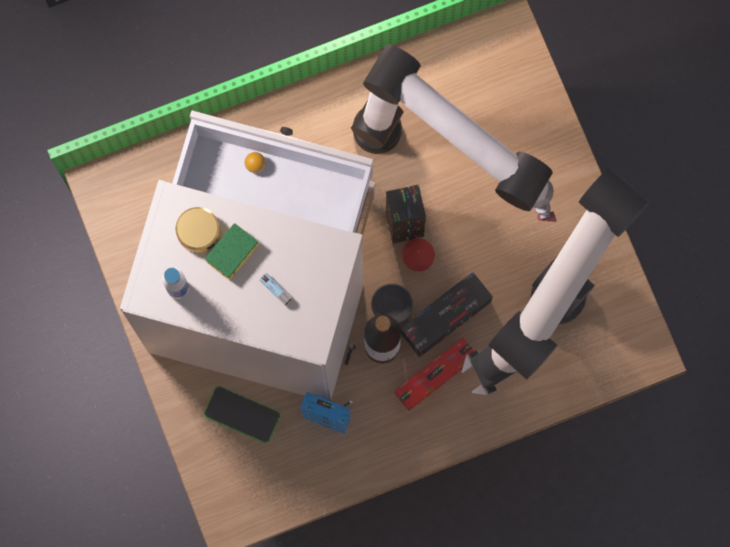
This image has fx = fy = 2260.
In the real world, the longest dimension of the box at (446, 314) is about twenty centimetres.
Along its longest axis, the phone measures fifteen centimetres.
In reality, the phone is seven centimetres wide.
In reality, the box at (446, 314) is eight centimetres wide.
